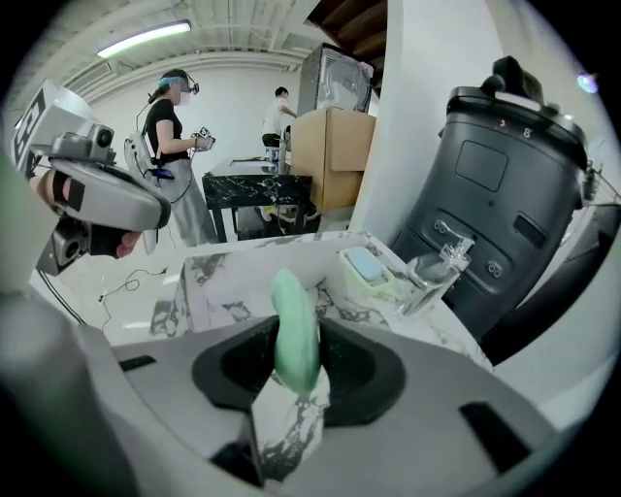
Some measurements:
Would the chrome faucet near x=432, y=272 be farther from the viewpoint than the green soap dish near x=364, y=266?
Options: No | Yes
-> No
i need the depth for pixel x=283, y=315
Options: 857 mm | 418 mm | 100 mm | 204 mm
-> 100 mm
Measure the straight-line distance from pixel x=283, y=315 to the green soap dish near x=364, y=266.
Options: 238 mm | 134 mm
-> 238 mm
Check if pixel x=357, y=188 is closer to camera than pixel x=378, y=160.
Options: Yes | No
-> No
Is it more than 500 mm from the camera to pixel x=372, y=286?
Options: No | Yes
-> No
